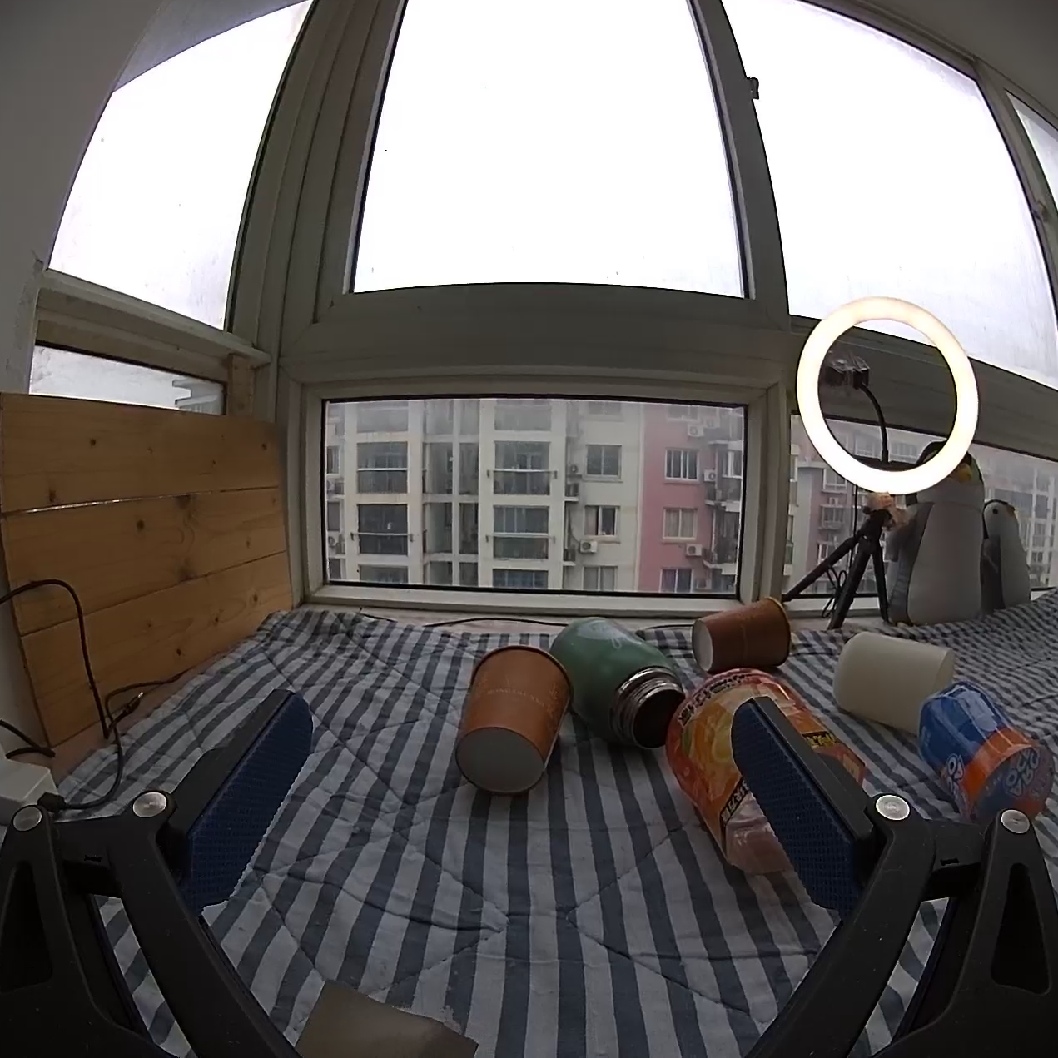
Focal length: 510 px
dist the brown paper cup seen at (518, 698) to the striped blanket seen at (578, 916)? Roughly is fine. Answer: 14 centimeters.
Quick check: width of the brown paper cup seen at (518, 698)? Roughly is fine. Answer: 6 centimeters.
Give an estimate of the distance between the white cup seen at (883, 676) and the green flask seen at (628, 695). Roughly is fine. Answer: 22 centimeters.
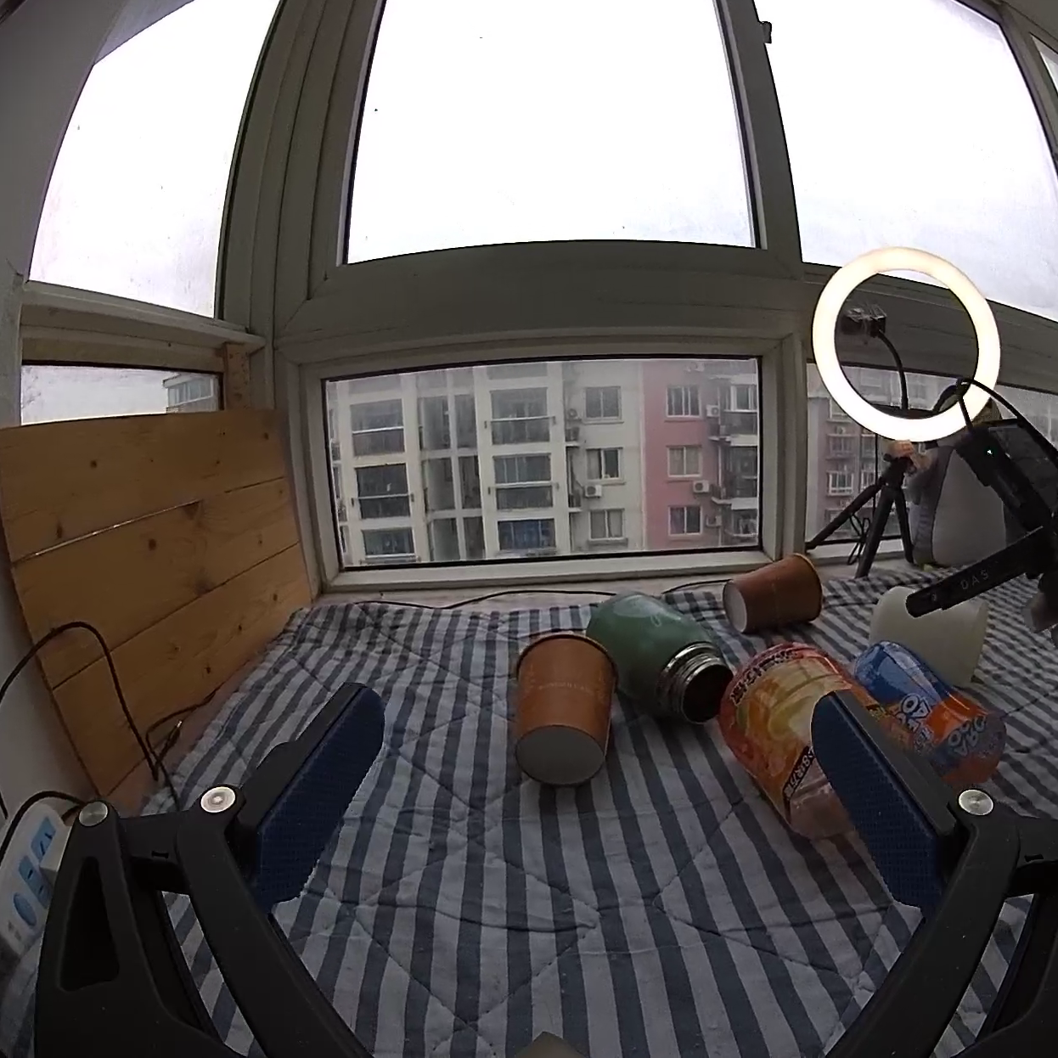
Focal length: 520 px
dist the striped blanket seen at (645, 910) to the brown paper cup seen at (565, 672)? Roughly is fine. Answer: 16 centimeters.
